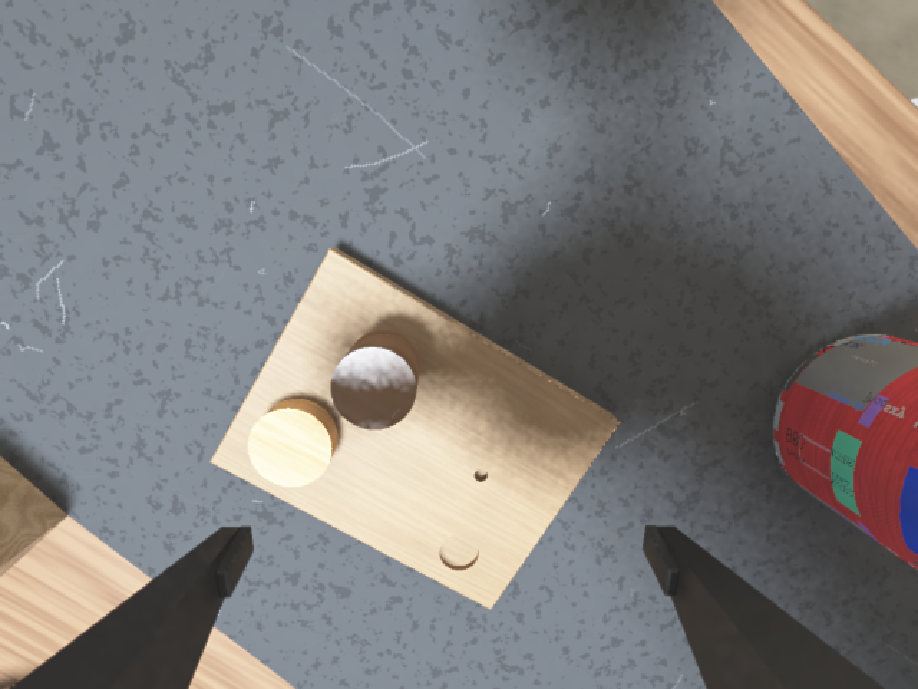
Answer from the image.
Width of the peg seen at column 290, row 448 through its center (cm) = 2.8 centimetres
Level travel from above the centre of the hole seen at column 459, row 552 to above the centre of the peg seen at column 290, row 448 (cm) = 7.4 centimetres
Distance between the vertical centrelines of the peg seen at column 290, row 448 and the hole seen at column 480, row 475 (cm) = 6.7 centimetres
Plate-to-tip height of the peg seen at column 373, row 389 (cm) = 2.9 centimetres
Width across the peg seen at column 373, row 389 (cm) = 2.5 centimetres
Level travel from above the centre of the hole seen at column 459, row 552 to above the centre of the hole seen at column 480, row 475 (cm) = 3.2 centimetres
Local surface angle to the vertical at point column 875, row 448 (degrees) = 0°
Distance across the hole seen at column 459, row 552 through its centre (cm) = 1.5 centimetres
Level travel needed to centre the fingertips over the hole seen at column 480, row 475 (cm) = 2.4 centimetres
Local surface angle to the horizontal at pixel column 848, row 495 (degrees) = 90°
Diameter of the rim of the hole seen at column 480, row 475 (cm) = 0.5 centimetres
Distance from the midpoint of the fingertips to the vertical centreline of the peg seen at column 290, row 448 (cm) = 5.3 centimetres
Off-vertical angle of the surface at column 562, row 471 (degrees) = 90°
